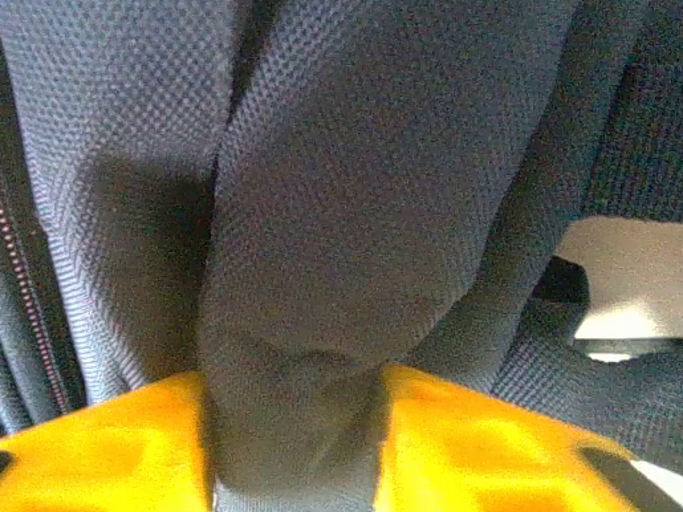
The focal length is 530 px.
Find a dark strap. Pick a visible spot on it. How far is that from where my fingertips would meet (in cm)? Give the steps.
Where the fingertips would meet: pixel (292, 396), depth ≈ 9.3 cm
Dark strap: pixel (647, 177), depth ≈ 8.7 cm
Ahead = object depth - fingertip depth = 8.7 - 9.3 = -0.6 cm
Right of the fingertips ≈ 5.9 cm
Down from the fingertips ≈ -3.9 cm
Total distance = sqrt(ahead^2 + right^2 + down^2) = sqrt((-0.6)^2 + 5.9^2 + (-3.9)^2) = 7.1 cm
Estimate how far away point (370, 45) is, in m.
0.060
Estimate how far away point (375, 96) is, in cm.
6.3
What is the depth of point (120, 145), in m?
0.065
